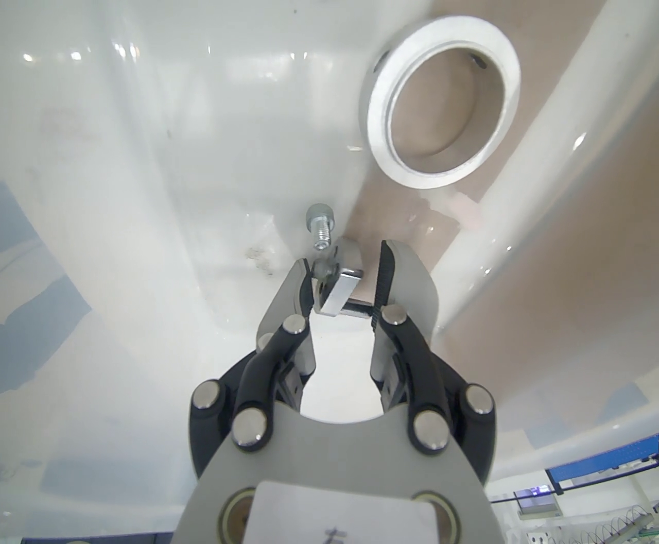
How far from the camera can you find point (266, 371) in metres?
0.07

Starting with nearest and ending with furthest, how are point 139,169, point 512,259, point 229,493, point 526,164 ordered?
1. point 229,493
2. point 139,169
3. point 526,164
4. point 512,259

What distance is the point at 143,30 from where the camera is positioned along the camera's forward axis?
0.06 meters

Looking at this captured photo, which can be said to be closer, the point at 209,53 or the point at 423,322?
the point at 209,53

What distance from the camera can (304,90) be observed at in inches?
3.03

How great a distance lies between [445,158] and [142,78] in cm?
10.5

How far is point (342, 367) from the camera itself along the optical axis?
0.758ft

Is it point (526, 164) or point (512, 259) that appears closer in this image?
point (526, 164)

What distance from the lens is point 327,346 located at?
0.656ft

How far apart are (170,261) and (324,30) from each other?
0.364 feet

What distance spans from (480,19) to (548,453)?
17.9 cm

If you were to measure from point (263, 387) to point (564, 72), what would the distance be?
0.15 meters

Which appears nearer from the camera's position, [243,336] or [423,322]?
[423,322]

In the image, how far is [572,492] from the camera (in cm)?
256.4

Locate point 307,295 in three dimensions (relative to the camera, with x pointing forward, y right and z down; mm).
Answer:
(111, -13, 16)

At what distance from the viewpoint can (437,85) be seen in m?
0.08

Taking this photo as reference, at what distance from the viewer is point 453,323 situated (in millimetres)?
189

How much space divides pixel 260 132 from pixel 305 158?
1.8cm

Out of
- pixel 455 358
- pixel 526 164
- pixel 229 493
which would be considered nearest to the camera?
pixel 229 493

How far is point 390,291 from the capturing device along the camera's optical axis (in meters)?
0.10

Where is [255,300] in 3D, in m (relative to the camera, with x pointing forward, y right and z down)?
(0.143, -0.047, 0.024)

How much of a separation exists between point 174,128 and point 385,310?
3.79 inches

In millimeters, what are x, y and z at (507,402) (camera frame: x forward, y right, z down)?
(140, 98, 83)
